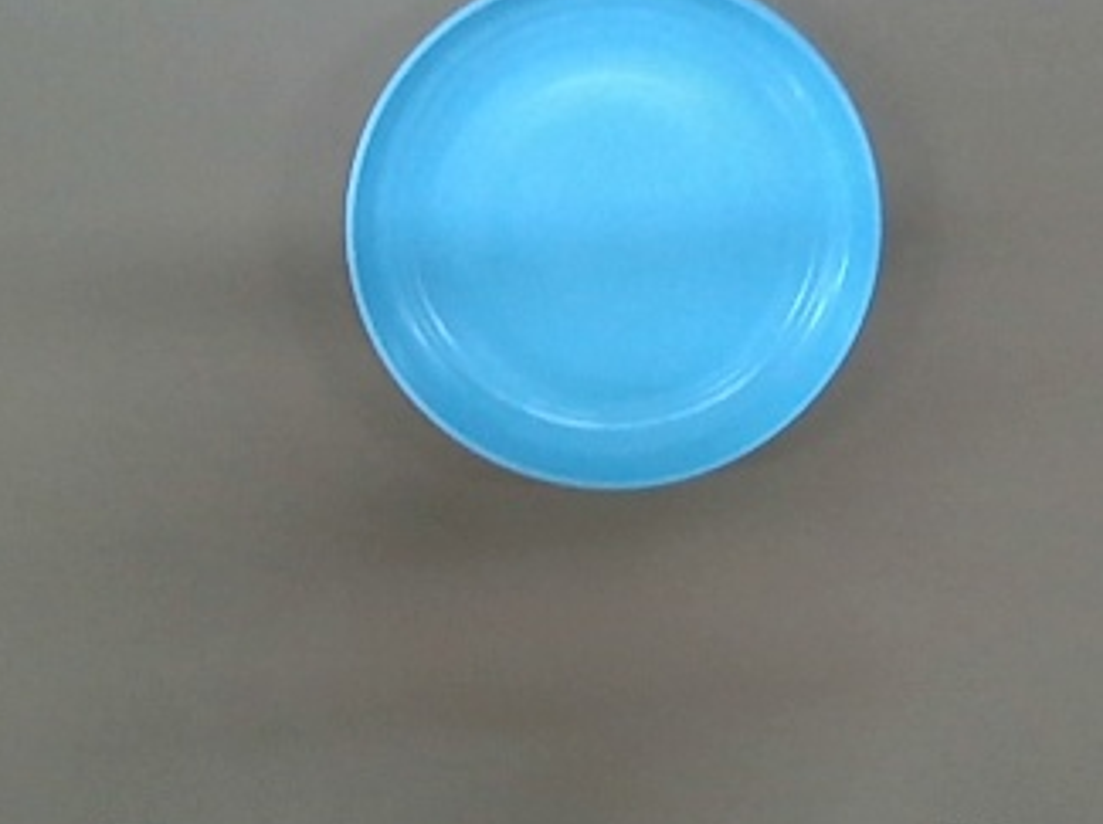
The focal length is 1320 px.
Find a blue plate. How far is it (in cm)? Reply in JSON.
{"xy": [612, 211], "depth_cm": 50.1}
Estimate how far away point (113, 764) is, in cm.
55.8
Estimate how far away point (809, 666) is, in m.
0.567
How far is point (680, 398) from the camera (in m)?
0.520
